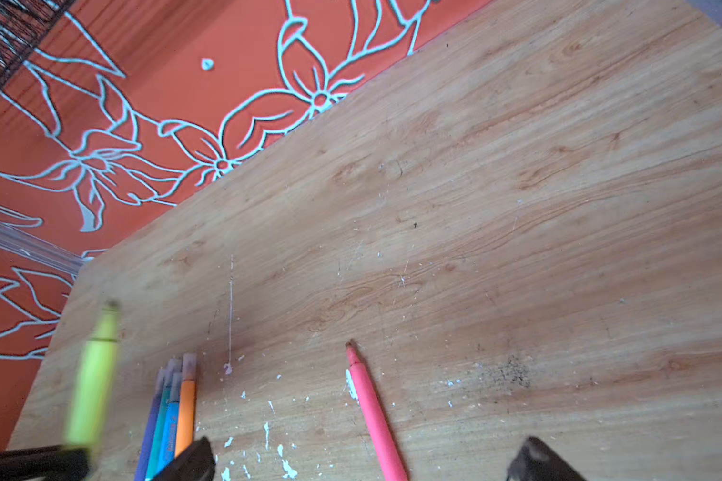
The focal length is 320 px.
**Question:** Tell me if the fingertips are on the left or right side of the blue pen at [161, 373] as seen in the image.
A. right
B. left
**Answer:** A

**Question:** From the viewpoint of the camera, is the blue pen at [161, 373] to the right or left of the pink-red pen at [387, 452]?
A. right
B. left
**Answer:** B

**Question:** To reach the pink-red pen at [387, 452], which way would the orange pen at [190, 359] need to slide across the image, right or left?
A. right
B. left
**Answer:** A

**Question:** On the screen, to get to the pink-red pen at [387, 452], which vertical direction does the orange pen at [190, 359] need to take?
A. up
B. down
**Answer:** B

